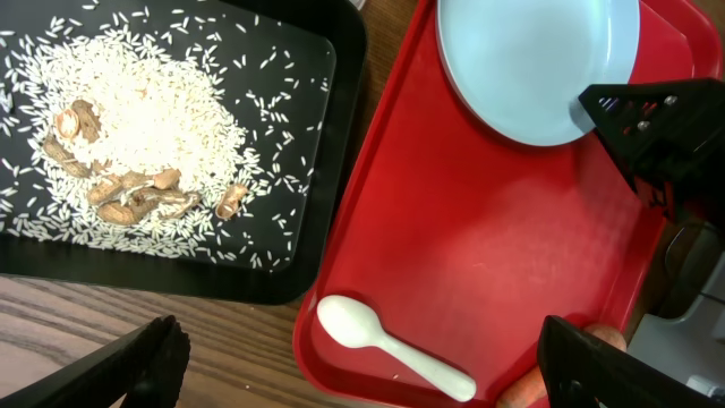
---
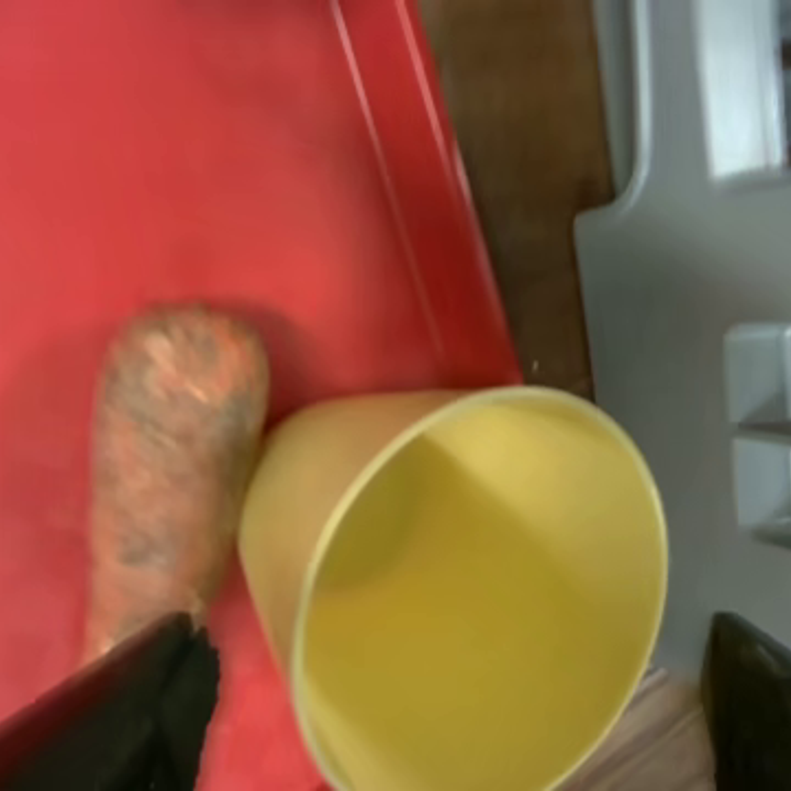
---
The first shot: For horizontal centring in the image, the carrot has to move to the left.
